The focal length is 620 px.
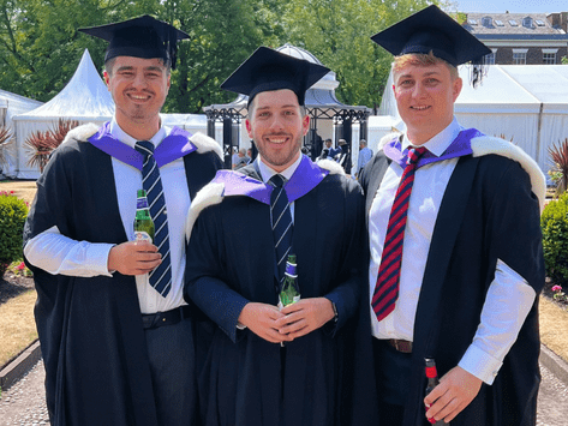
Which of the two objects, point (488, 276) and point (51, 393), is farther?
point (51, 393)

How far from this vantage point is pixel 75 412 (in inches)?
107

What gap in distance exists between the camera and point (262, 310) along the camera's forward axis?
235 cm

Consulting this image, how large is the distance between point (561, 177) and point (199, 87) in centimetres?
2183

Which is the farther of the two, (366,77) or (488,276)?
(366,77)

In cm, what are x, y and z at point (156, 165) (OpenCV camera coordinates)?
(-58, -22, 282)

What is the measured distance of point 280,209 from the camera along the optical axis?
2561 mm

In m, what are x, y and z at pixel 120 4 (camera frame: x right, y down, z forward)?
(-8.71, -11.14, 33.16)

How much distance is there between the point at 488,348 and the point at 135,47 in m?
1.97

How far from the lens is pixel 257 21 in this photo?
114 ft

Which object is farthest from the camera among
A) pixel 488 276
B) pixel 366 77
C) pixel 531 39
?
pixel 531 39

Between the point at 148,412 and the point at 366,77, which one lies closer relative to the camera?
the point at 148,412

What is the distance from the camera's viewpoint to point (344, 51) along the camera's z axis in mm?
36559

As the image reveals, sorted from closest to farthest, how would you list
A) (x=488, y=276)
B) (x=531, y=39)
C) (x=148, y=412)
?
(x=488, y=276) < (x=148, y=412) < (x=531, y=39)

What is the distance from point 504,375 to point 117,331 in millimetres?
1615

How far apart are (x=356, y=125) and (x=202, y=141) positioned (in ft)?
72.7

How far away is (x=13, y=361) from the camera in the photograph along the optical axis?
536cm

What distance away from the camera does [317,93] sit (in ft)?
68.3

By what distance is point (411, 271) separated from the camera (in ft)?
7.84

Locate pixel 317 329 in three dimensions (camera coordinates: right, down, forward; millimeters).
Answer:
(134, 465, 2484)

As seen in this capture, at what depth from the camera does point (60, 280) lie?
2.79 metres

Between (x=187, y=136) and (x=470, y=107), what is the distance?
795 inches

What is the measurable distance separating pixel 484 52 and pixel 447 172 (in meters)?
0.60
